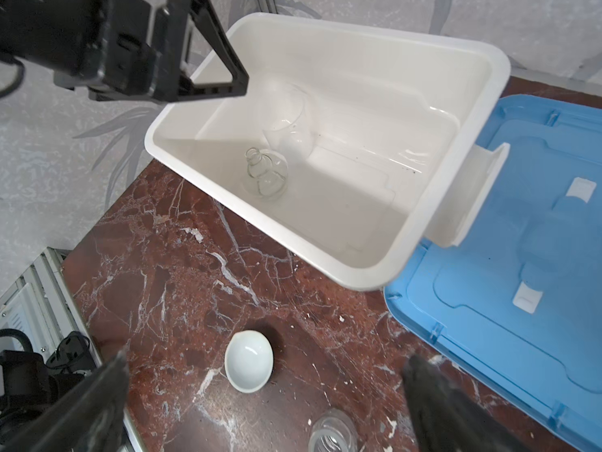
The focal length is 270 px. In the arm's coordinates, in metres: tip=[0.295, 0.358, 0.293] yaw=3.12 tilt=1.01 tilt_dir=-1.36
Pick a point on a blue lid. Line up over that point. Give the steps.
Blue lid: pixel (538, 302)
Where the gripper would land: (341, 369)
Gap right in the image ≈ 0.211 m
Gap up in the image ≈ 0.056 m
Image right, in the arm's axes = (cos(yaw), sin(yaw)) = (cos(3.12), sin(3.12)) = (-1.000, 0.022)
Image up, in the arm's axes = (-sin(yaw), cos(yaw)) = (-0.022, -1.000)
Move = gap right * image right + gap up * image up = 0.211 * (-1.000, 0.022) + 0.056 * (-0.022, -1.000) = (-0.212, -0.051) m
New position = tip + move = (0.295, 0.358) + (-0.212, -0.051) = (0.083, 0.307) m
Distance to move = sqrt((-0.212)^2 + (-0.051)^2) = 0.218 m
Lined up to begin with (within 0.02 m)? 0.218 >= 0.02, so no
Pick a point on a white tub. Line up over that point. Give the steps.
White tub: pixel (403, 91)
Where the gripper would land: (341, 369)
Gap right in the image ≈ 0.122 m
Gap up in the image ≈ 0.270 m
Image right, in the arm's axes = (cos(yaw), sin(yaw)) = (cos(3.12), sin(3.12)) = (-1.000, 0.022)
Image up, in the arm's axes = (-sin(yaw), cos(yaw)) = (-0.022, -1.000)
Move = gap right * image right + gap up * image up = 0.122 * (-1.000, 0.022) + 0.270 * (-0.022, -1.000) = (-0.128, -0.267) m
New position = tip + move = (0.295, 0.358) + (-0.128, -0.267) = (0.167, 0.091) m
Distance to move = sqrt((-0.128)^2 + (-0.267)^2) = 0.296 m
Lined up to begin with (within 0.02 m)? 0.296 >= 0.02, so no
